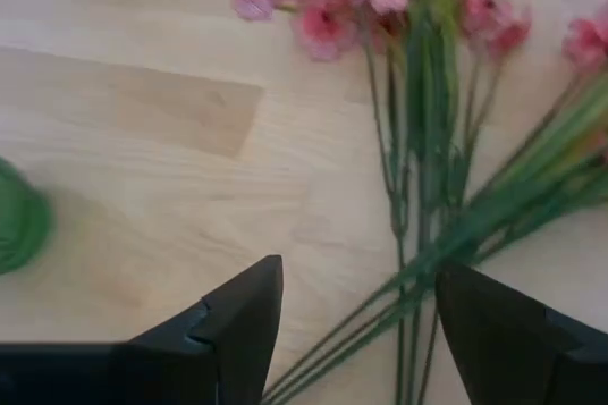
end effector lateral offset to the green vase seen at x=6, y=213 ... Left by 180 mm
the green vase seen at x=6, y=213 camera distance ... 192 mm
